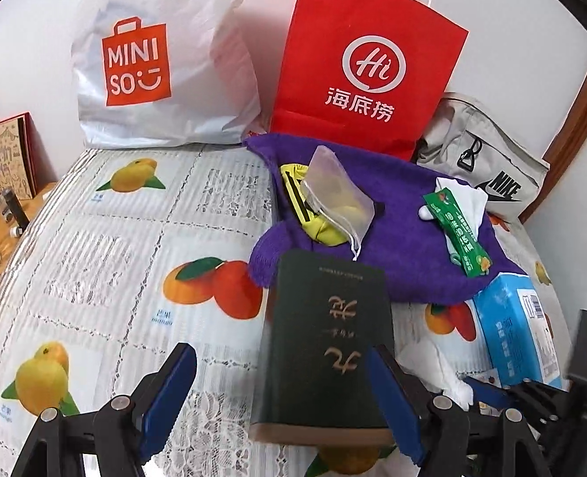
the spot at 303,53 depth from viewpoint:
292 millimetres.
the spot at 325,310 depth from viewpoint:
153 millimetres.
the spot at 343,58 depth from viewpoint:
293 millimetres.
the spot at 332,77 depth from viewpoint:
315 millimetres.
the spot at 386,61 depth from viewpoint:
290 millimetres.
